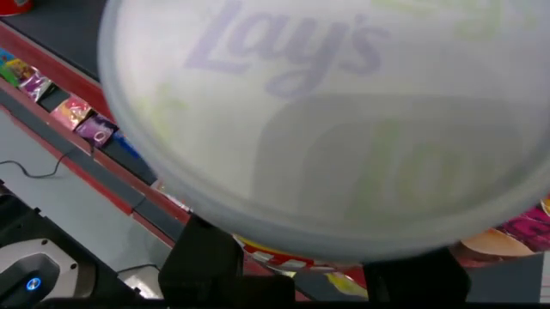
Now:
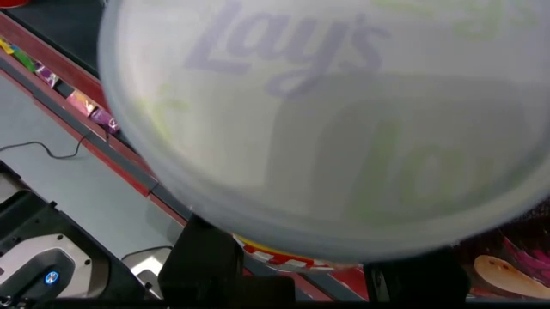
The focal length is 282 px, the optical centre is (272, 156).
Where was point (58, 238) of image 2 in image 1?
[43, 242]
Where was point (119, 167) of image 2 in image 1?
[102, 185]
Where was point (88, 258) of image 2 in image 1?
[74, 262]
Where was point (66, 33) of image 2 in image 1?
[63, 40]
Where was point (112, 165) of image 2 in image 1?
[93, 183]
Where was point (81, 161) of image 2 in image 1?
[60, 180]
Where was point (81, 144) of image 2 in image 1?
[60, 163]
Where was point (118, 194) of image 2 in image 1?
[99, 213]
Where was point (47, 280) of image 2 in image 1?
[29, 286]
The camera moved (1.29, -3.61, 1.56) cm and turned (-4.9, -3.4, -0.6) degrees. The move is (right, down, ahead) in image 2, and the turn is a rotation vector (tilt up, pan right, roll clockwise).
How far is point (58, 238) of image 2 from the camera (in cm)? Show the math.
Match in image 1: (43, 242)
Lens distortion: small
With the camera's turn undone = (43, 242) rotated by (4.9, 3.4, 0.6) degrees = (73, 211)
Disparity in y = 211 - 238 = -27 px
Pixels from centre = 211 - 156 = 55 px
Depth = (focal length * move down - pixels from centre * move ahead) / disparity = (282 * (-3.61) - 55 * 1.56) / (-27) = (-1018.02 - 85.8) / (-27) = -1103.82 / (-27) = 40.9 cm
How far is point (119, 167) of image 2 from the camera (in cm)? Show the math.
Match in image 1: (102, 185)
Lens distortion: small
With the camera's turn undone = (102, 185) rotated by (4.9, 3.4, 0.6) degrees = (125, 159)
Disparity in y = 159 - 167 = -8 px, too small to triangulate
Estimated depth ~ 120.4 cm
